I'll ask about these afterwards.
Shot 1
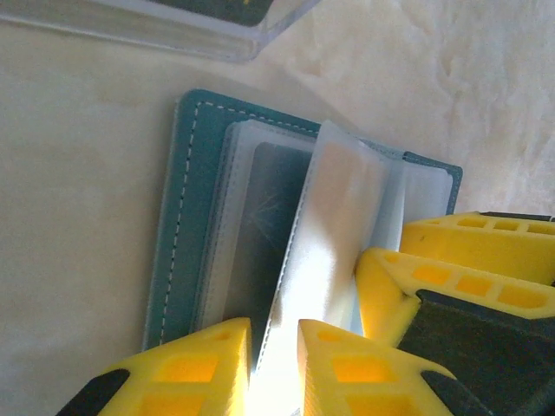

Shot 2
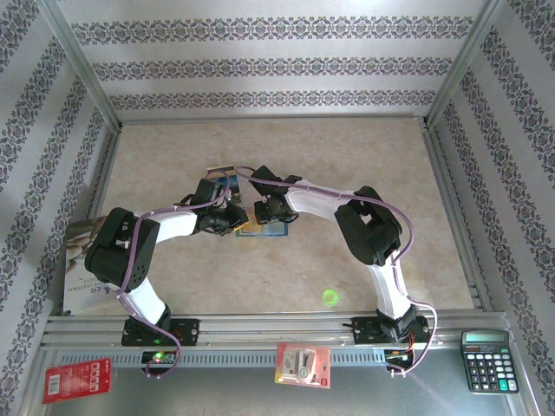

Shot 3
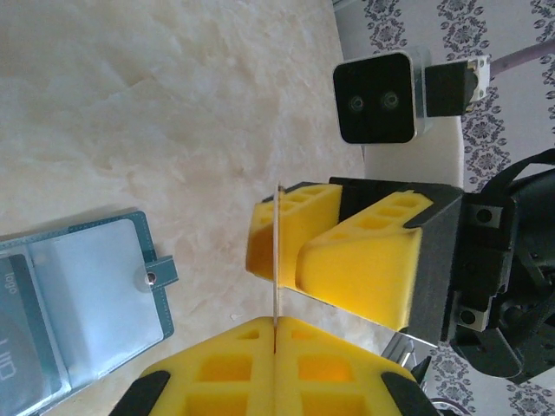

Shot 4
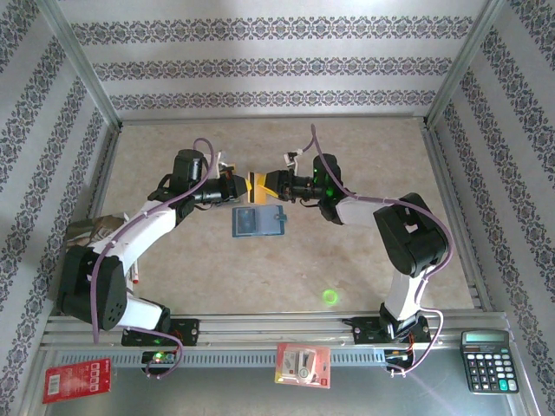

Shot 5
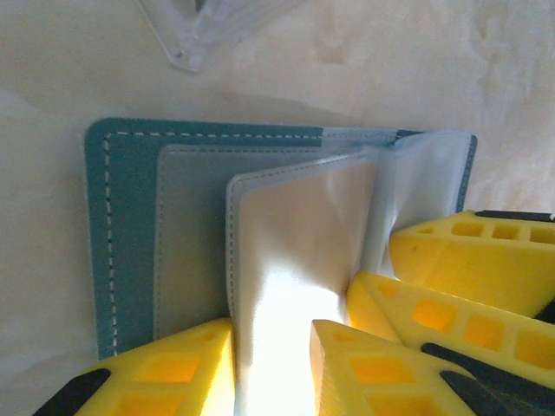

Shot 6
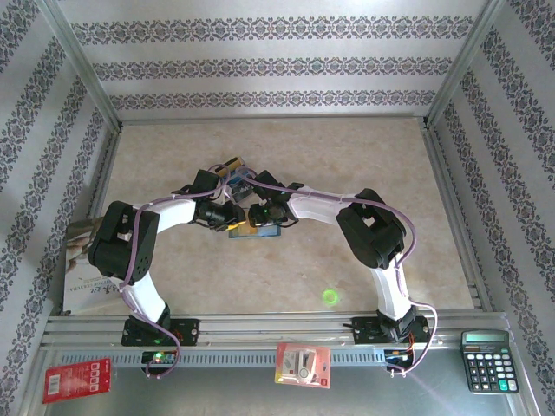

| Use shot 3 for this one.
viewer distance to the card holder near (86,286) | 8.7 inches |
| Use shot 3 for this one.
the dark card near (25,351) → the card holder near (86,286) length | 1.8 inches |
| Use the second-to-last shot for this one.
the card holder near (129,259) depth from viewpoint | 2.9 inches |
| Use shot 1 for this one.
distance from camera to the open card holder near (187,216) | 3.1 inches |
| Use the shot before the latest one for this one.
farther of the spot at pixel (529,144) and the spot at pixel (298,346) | the spot at pixel (529,144) |
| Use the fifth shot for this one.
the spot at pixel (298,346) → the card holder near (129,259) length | 2.4 inches |
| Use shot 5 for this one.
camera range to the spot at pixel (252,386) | 4.0 inches |
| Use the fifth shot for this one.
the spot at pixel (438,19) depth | 4.8 inches |
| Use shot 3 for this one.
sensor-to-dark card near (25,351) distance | 7.5 inches |
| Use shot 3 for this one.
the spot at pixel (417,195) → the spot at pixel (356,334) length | 18.5 inches |
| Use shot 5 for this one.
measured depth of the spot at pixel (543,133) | 8.6 inches |
